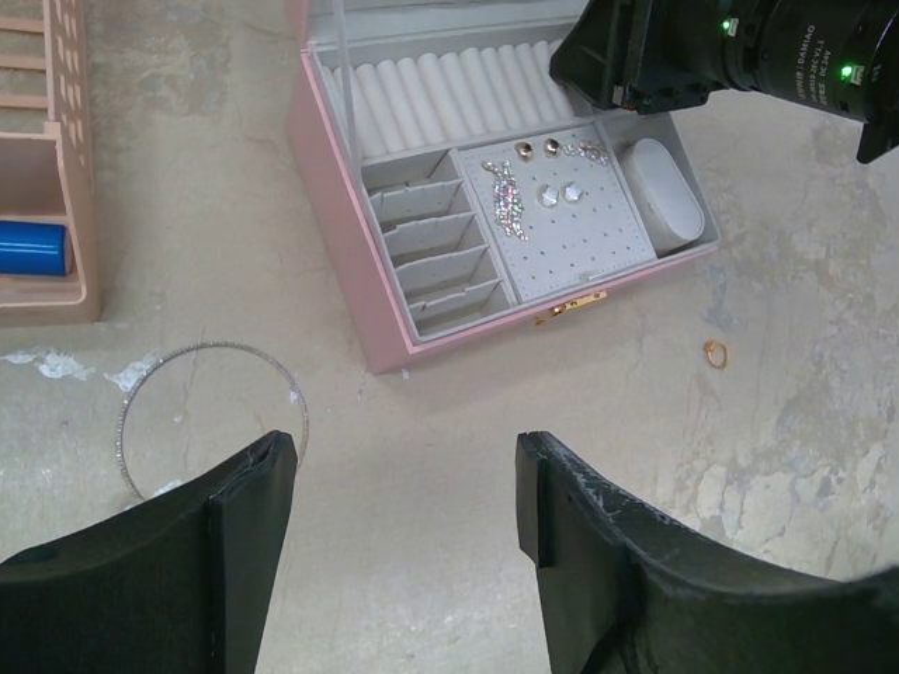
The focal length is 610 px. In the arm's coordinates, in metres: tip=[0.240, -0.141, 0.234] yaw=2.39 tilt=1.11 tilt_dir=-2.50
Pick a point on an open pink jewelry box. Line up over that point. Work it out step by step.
Open pink jewelry box: pixel (333, 211)
Going straight down, the gripper lands at: (298, 475)
Error right in the image ≈ 0.004 m
Error up in the image ≈ 0.145 m
Image right, in the arm's axes = (cos(yaw), sin(yaw)) = (cos(2.39), sin(2.39)) = (-0.731, 0.683)
Image up, in the arm's axes = (-sin(yaw), cos(yaw)) = (-0.683, -0.731)
Move = error right × image right + error up × image up = 0.004 × (-0.731, 0.683) + 0.145 × (-0.683, -0.731) = (-0.102, -0.103) m
Target = tip + move = (0.240, -0.141) + (-0.102, -0.103) = (0.138, -0.244) m
Length of the move = √((-0.102)² + (-0.103)²) = 0.145 m
Already lined up (within 0.02 m)? 0.145 ≥ 0.02, so no
